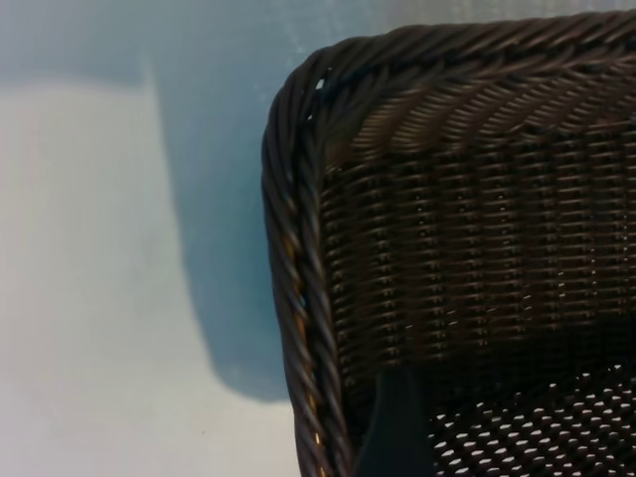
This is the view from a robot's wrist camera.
Work out how far the spot at pixel (517, 201) is from the camera's viewpoint. Reply in plain English.
=> Approximately 19.5 cm.
Work out how far the spot at pixel (555, 385) is from the camera's viewpoint. Reply in plain English.
=> Approximately 20.8 cm.
Work out how far the spot at pixel (267, 31) is from the camera's viewpoint. Reply in plain English.
=> Approximately 17.1 cm.
